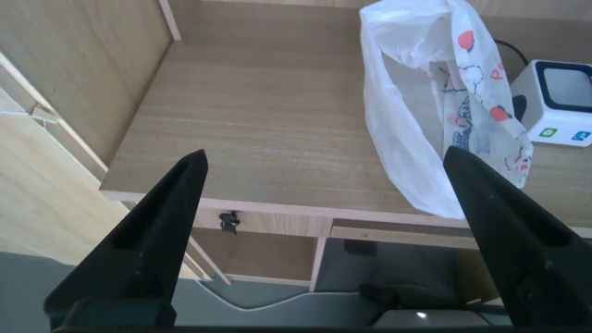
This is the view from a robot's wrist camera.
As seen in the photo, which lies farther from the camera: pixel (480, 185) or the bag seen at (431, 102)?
the bag seen at (431, 102)
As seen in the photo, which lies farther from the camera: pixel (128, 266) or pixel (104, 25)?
pixel (104, 25)
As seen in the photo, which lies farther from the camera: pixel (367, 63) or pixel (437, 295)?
pixel (437, 295)
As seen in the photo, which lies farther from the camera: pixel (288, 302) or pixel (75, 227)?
pixel (288, 302)
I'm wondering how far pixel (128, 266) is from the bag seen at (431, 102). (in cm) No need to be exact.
53 centimeters
